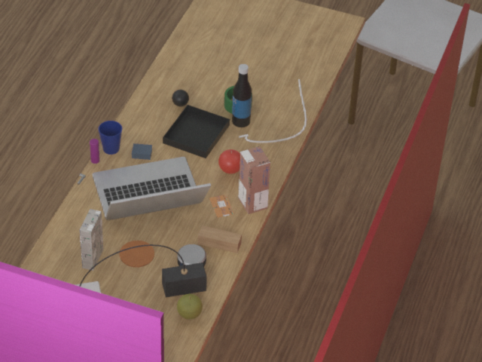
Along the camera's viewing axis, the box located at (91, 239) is four hundred centimetres out.
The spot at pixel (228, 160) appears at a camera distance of four hundred thirty-five centimetres.
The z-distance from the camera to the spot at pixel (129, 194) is four hundred thirty-one centimetres.
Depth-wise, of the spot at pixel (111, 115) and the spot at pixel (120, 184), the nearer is the spot at pixel (120, 184).
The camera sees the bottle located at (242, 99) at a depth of four hundred forty-seven centimetres.
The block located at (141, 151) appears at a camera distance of four hundred forty-two centimetres.
